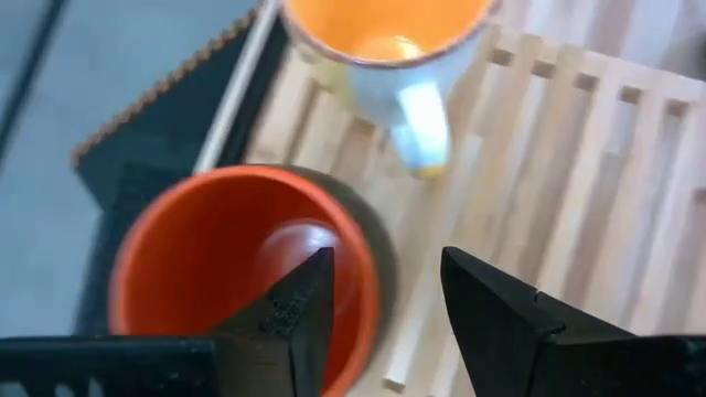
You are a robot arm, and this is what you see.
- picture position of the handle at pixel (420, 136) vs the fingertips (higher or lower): Higher
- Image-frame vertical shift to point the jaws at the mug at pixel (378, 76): Up
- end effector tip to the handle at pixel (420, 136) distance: 2 in
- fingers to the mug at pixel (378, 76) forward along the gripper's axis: 1 in
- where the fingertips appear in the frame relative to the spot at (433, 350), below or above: Above
